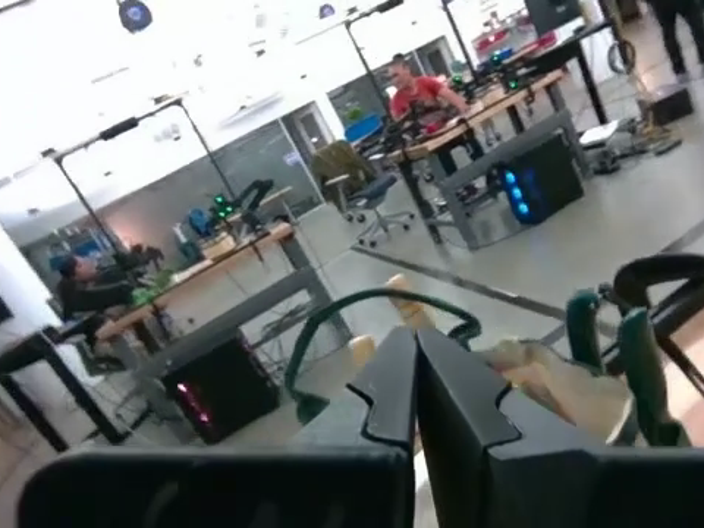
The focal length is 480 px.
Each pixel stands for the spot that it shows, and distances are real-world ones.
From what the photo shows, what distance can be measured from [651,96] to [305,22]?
319.3 cm

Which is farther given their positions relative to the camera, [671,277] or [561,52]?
[561,52]

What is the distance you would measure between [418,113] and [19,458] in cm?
429.0

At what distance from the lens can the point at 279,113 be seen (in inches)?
186.52

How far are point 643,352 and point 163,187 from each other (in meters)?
4.53

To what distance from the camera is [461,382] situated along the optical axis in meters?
0.08

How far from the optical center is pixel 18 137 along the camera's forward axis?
4326mm

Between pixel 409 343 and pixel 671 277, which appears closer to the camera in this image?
pixel 409 343

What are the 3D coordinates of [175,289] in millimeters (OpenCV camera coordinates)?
(-1017, 149, 2805)

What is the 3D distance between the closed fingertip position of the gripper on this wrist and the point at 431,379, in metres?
0.02

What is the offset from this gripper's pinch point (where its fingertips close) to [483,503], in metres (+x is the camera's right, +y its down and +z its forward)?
(0.002, 0.013, -0.044)

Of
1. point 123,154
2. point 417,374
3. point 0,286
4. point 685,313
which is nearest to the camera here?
point 417,374

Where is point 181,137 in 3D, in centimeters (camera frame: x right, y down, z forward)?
(-154.7, -115.4, 441.6)

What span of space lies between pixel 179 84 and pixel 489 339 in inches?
150.46

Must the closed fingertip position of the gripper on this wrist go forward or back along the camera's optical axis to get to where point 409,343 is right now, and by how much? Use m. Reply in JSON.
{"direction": "back", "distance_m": 0.018}

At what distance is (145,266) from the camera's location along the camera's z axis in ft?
10.52

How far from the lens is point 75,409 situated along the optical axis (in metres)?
3.57

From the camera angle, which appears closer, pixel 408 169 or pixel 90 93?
pixel 408 169

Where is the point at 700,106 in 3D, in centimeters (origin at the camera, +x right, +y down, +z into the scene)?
(280.2, -127.0, 363.2)

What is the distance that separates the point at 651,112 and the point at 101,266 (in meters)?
4.21

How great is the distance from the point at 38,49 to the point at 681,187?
16.694 feet

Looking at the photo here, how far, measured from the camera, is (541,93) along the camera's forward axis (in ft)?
11.59

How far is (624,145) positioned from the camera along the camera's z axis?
3495mm

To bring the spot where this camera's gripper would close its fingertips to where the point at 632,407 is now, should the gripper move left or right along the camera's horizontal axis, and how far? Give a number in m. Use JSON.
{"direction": "right", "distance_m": 0.103}

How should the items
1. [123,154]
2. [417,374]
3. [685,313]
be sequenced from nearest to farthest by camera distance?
[417,374] < [685,313] < [123,154]

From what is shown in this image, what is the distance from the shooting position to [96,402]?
3.16 metres

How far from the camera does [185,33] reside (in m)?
4.47
